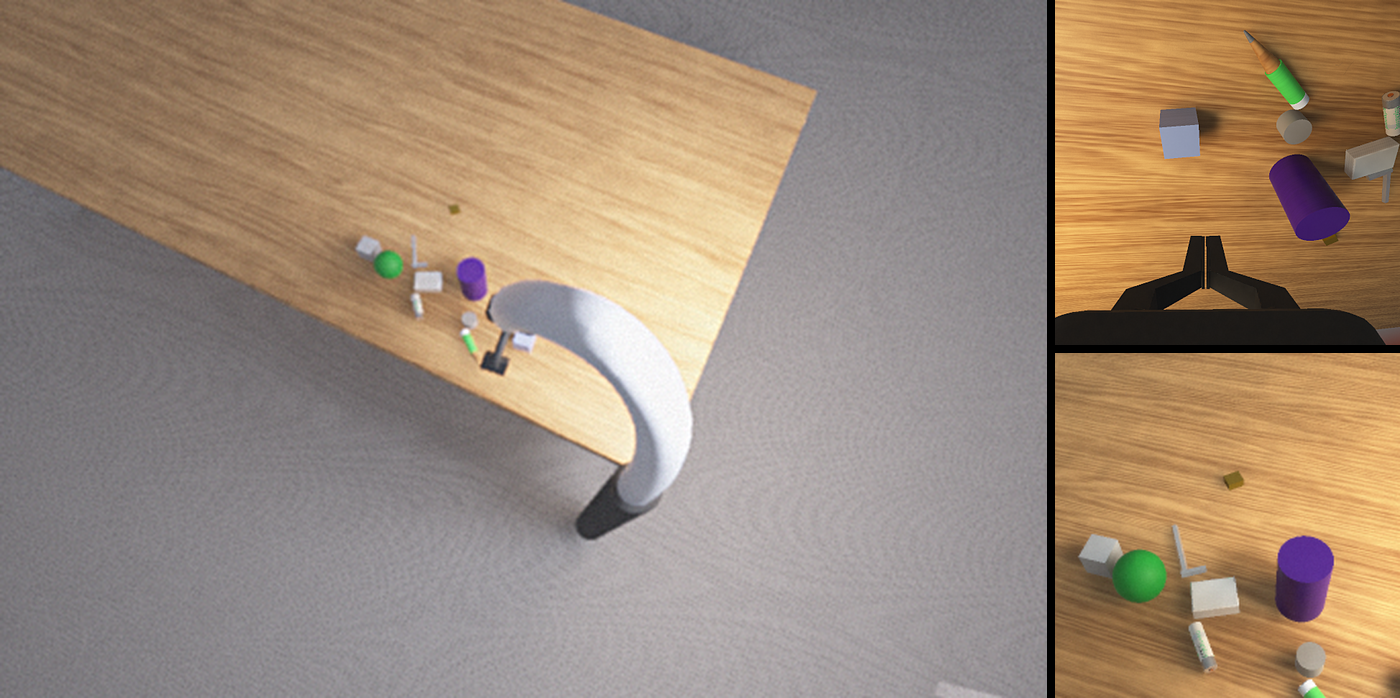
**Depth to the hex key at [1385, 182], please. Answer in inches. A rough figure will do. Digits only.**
13

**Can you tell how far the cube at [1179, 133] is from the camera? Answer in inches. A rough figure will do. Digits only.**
8

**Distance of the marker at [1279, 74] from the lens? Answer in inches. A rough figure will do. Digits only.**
8

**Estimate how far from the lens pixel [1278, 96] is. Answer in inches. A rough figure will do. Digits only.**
9

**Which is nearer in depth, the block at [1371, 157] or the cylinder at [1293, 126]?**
cylinder

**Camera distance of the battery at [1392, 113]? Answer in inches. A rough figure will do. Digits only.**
10

